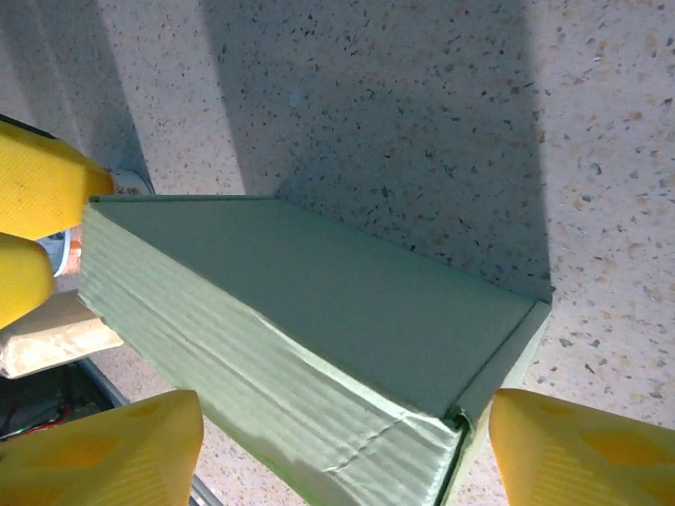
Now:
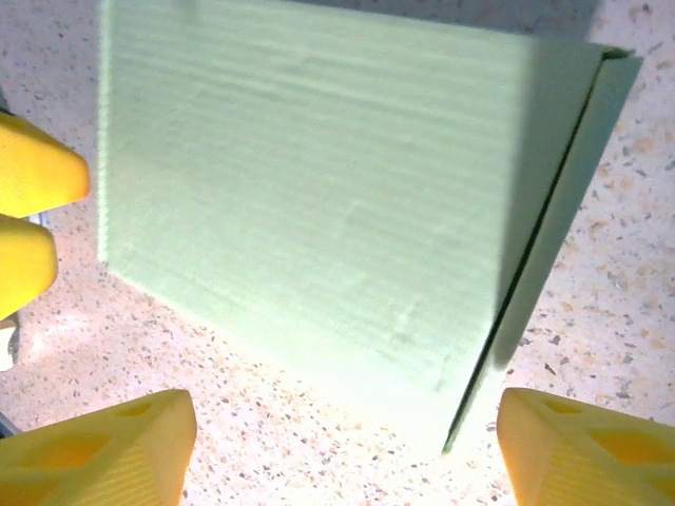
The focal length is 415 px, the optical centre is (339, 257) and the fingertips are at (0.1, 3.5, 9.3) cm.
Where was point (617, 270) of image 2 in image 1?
[651, 286]
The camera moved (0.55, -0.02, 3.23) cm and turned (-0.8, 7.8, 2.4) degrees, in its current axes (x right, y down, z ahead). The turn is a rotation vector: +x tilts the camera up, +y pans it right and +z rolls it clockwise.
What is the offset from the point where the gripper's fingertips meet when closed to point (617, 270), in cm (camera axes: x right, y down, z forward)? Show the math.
Same point in image 1: (651, 286)
Lens distortion: small
With the camera's turn undone = (651, 286) rotated by (0.8, -7.8, -2.4) degrees = (571, 267)
Parallax in x = 571 − 617 = -46 px
Pixels from centre = 571 − 339 = 232 px
Depth = (focal length × move right − pixels from centre × move ahead) ÷ parallax = (415 × 0.55 − 232 × 3.23) ÷ (-46) = (228.25 − 749.36) ÷ (-46) = -521.11 ÷ (-46) = 11.3 cm
Right of the camera = (x − centre x) × depth ÷ focal length = (617 − 339) × 11.3 ÷ 415 = 7.6 cm
Down from the camera = (y − centre y) × depth ÷ focal length = (270 − 257) × 11.3 ÷ 415 = 0.4 cm
From the fingertips = (right, down, depth) − fingertips = (7.6, 0.4, 11.3) − (0.1, 3.5, 9.3) = (7.5, -3.1, 2.0) cm
Between the fingers? no
